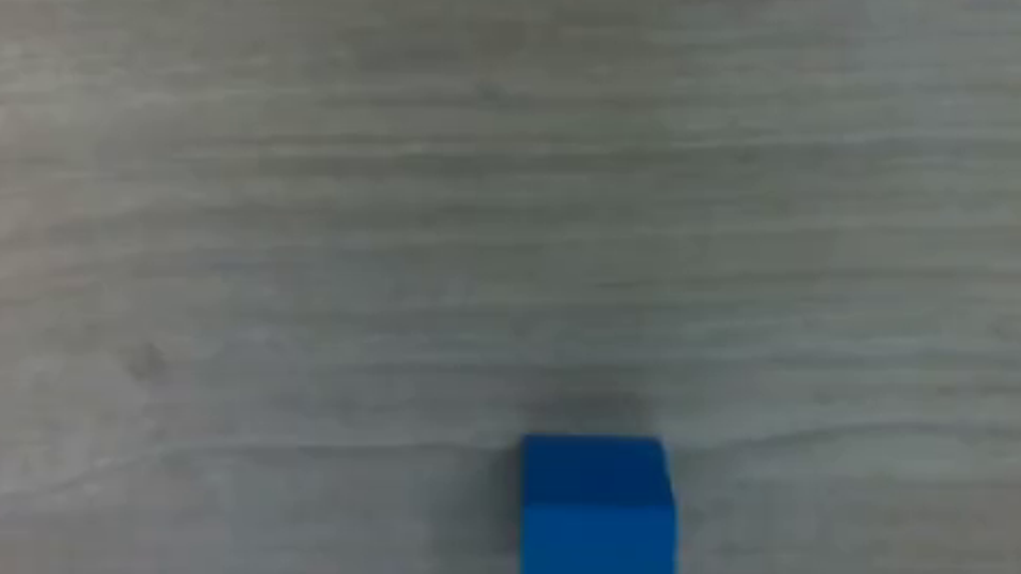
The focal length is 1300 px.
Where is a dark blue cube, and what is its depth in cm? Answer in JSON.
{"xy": [600, 515], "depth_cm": 21.2}
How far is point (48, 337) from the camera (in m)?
0.233
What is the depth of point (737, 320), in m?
0.233
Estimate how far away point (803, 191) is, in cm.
22.7
